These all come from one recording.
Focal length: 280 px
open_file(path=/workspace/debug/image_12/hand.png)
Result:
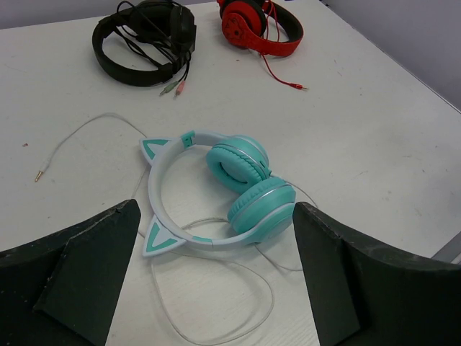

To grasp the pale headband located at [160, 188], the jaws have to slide left.
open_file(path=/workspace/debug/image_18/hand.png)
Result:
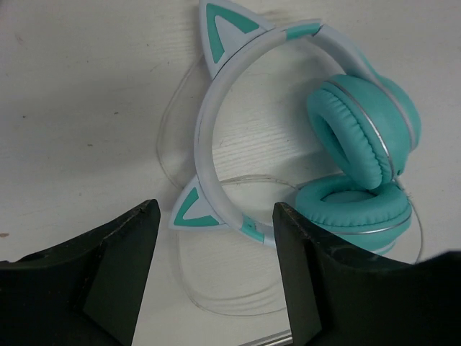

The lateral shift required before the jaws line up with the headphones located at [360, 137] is 9.5 cm to the right.
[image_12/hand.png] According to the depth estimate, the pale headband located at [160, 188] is 38.1 cm from the camera.
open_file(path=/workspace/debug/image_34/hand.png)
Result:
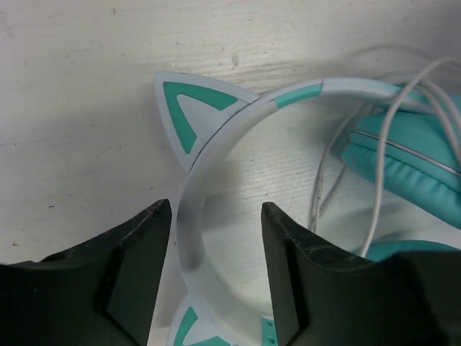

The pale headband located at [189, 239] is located 3.6 cm from the end effector's fingertips.
